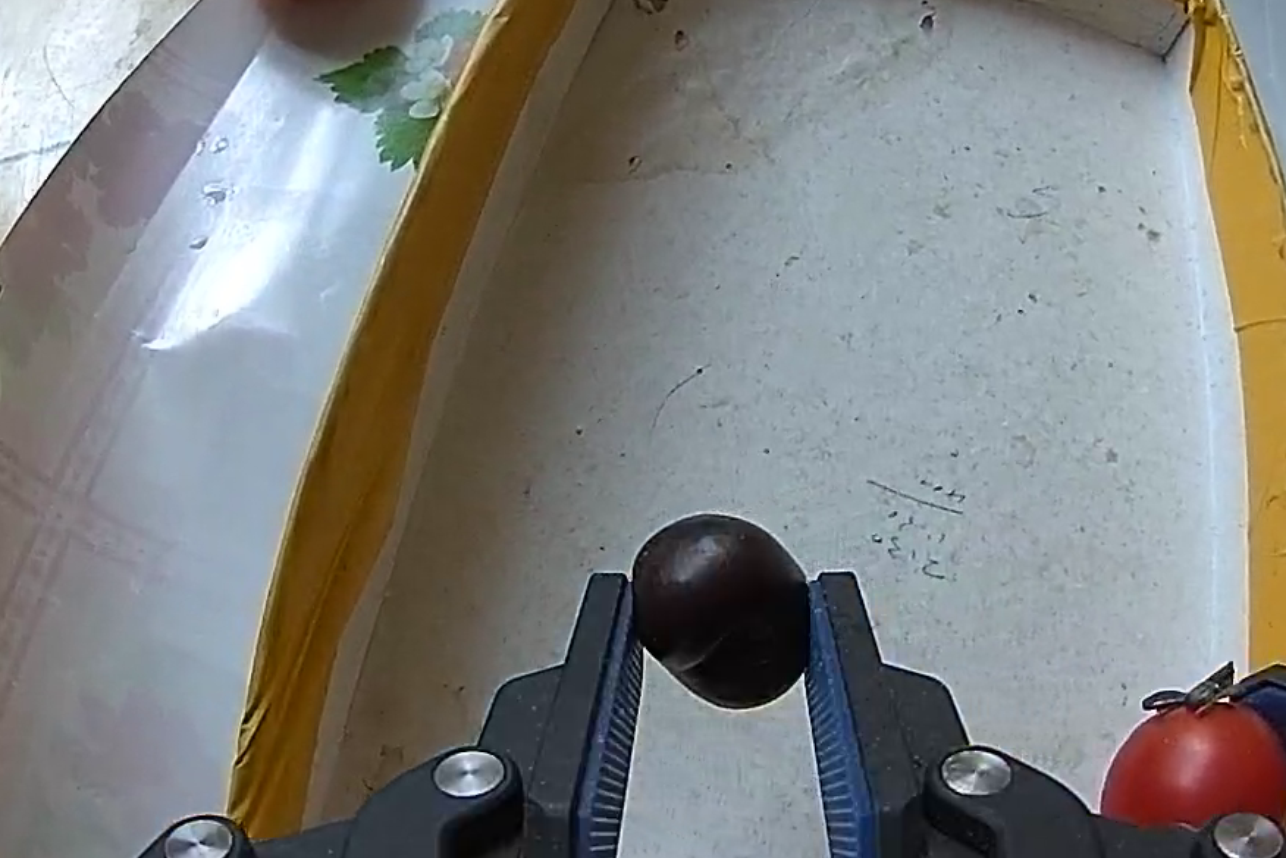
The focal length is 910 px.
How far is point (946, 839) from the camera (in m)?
0.073
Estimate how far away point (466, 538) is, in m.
0.172
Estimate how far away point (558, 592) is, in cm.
17.0
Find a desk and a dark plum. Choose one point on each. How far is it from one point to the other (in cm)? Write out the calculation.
Desk: pixel (75, 228), depth ≈ 17.8 cm
Dark plum: pixel (724, 610), depth ≈ 11.0 cm
Offset in the image plane ≈ 16.9 cm
Depth offset = 17.8 - 11.0 = 6.8 cm
Straight-line distance = √(offset in the image plane² + depth offset²) = √(16.9² + 6.8²) = 18.2 cm
